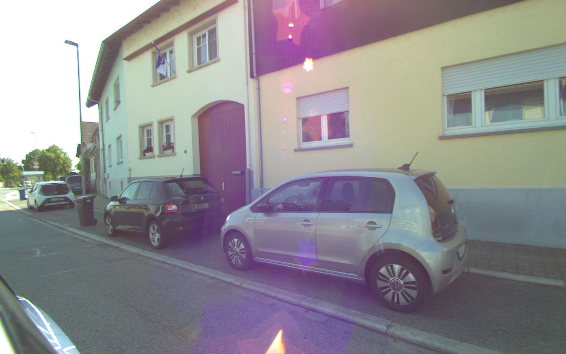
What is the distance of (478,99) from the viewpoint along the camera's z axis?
18.1 ft

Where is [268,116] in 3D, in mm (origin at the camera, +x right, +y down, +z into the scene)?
(-278, -1625, 8242)

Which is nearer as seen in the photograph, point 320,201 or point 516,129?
point 320,201

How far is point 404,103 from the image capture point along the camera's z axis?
6192mm

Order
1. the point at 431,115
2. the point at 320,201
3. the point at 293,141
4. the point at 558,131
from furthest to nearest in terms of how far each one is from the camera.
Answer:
1. the point at 293,141
2. the point at 431,115
3. the point at 558,131
4. the point at 320,201

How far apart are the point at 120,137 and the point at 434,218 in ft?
52.4

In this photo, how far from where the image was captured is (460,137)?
5.57 metres

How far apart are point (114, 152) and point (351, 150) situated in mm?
15012

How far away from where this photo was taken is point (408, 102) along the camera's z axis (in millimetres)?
6138

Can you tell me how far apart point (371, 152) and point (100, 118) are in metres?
23.0

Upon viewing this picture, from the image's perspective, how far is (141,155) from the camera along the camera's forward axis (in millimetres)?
12558

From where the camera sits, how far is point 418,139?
19.8 ft

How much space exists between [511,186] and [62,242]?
10044 mm

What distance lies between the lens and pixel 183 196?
6.04 metres

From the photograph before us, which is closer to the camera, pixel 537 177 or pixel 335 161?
pixel 537 177

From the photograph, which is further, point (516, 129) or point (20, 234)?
point (20, 234)

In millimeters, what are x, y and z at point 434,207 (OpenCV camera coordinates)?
(1560, 304, 2937)

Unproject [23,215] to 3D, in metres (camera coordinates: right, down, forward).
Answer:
(-12.61, 1.91, 14.53)

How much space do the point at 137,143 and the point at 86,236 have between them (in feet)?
17.7

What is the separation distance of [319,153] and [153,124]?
769 centimetres

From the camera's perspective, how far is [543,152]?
4933 mm

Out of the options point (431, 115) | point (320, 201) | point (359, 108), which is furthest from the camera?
point (359, 108)

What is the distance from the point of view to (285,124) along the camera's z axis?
7.93 m
